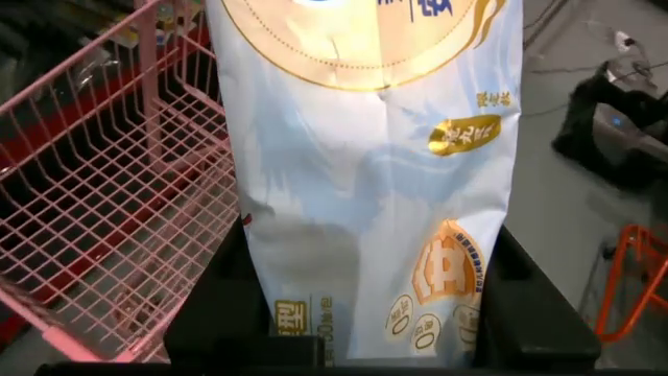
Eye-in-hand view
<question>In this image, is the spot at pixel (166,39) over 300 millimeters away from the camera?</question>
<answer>Yes.</answer>
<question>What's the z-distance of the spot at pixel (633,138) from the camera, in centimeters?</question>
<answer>124.6 centimeters.</answer>
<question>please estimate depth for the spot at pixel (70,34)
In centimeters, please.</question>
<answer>72.1 centimeters.</answer>
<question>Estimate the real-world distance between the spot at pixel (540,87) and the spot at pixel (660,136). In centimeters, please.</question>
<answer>64.3 centimeters.</answer>
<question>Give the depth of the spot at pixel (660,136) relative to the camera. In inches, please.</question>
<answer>49.7 inches.</answer>
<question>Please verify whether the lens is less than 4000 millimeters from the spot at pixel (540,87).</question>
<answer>Yes.</answer>
